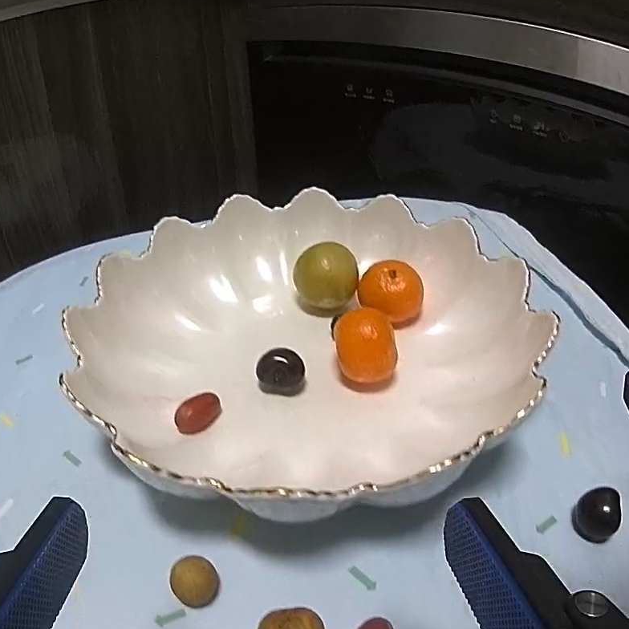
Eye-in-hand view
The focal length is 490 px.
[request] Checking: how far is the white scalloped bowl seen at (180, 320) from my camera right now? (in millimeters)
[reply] 351 mm
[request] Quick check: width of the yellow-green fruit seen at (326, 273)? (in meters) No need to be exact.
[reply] 0.05 m
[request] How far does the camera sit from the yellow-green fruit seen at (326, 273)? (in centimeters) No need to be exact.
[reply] 33 cm
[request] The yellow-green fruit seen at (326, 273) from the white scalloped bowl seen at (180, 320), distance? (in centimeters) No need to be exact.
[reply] 11 cm
